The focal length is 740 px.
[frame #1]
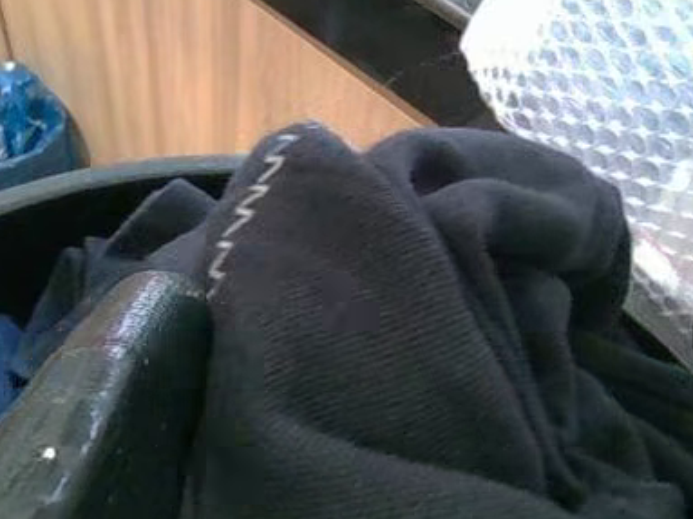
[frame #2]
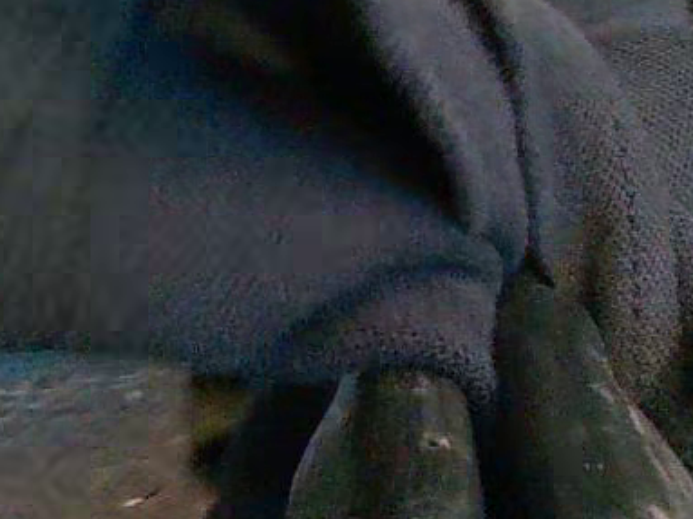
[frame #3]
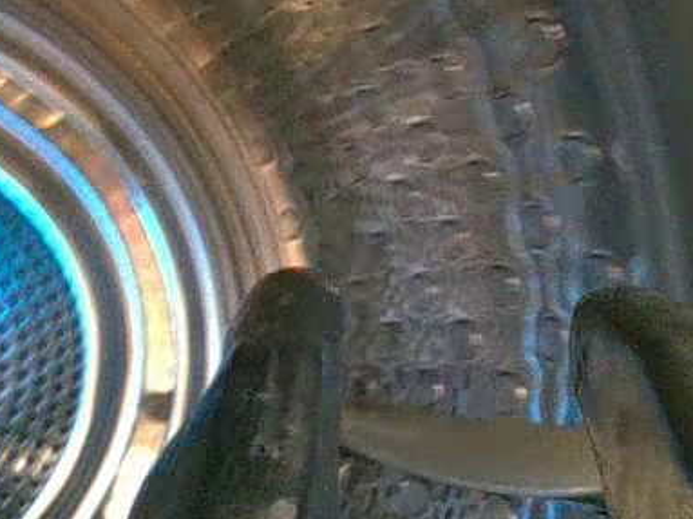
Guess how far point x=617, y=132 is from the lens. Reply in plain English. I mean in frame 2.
Point x=617, y=132 sits about 92 mm away.
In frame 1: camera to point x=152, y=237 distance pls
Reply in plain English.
I'd estimate 207 mm.
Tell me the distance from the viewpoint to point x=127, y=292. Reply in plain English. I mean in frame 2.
Somewhere near 65 mm.
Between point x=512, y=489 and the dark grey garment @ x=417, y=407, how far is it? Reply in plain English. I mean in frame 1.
Straight line: 15 mm.
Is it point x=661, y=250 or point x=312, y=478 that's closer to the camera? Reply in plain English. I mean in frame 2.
Pretty sure it's point x=312, y=478.
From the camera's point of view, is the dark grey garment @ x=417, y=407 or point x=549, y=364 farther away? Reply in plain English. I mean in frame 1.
Point x=549, y=364, by depth.
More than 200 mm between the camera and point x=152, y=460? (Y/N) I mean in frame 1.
N.
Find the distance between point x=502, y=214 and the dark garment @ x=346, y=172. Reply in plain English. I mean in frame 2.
Close to 19 mm.
